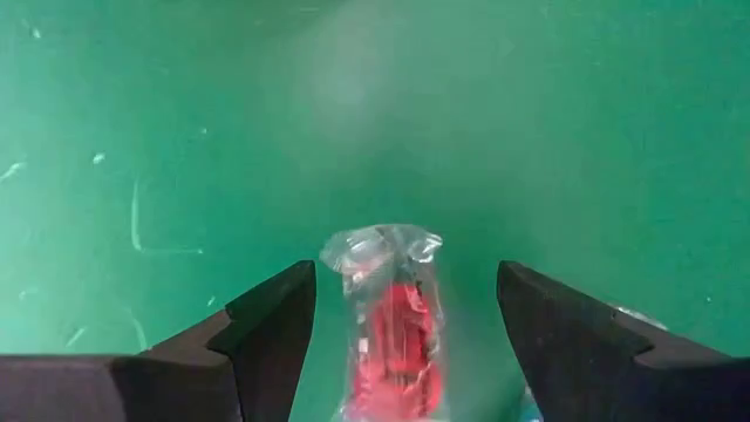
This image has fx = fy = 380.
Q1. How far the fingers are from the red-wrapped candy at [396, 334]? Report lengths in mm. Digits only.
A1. 20

